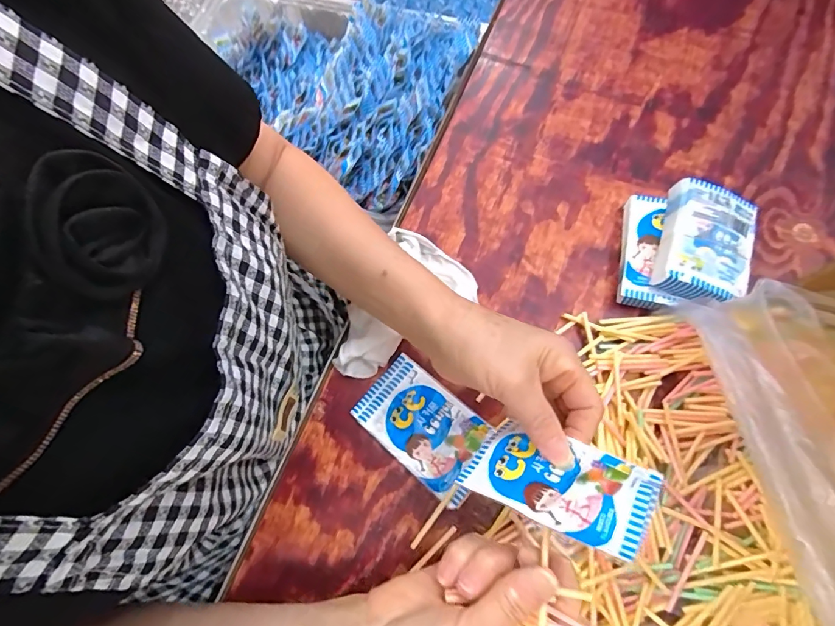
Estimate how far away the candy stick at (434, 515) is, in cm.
34.4
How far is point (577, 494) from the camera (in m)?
0.25
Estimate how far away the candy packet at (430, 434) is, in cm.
36.7
